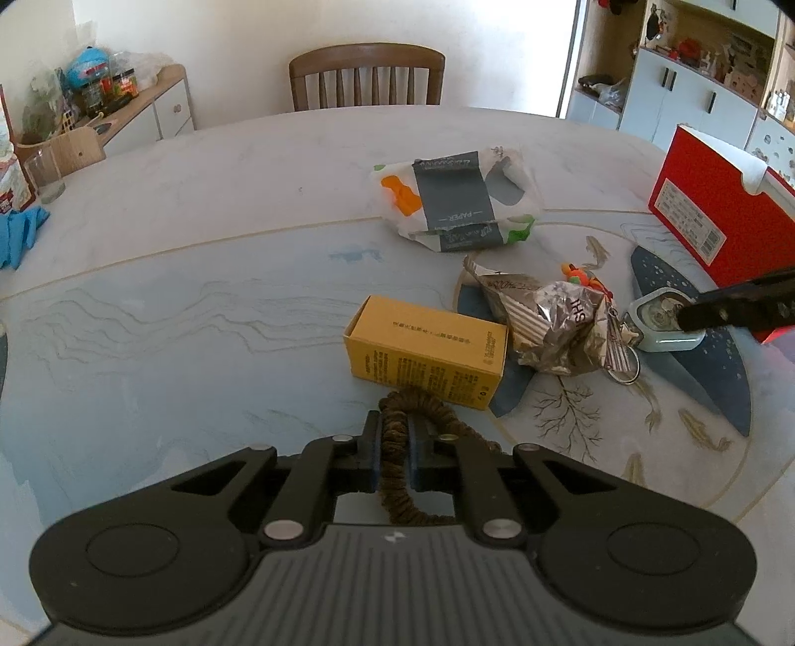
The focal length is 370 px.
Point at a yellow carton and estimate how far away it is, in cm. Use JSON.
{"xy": [426, 348], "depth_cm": 16.2}
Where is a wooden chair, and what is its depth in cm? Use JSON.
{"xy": [367, 56], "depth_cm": 84.2}
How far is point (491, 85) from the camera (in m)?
1.039
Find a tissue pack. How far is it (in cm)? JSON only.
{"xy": [457, 198], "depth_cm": 23.3}
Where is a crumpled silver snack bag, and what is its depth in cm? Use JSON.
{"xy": [552, 324], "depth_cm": 16.0}
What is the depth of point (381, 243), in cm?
25.8
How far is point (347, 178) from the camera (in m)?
0.320
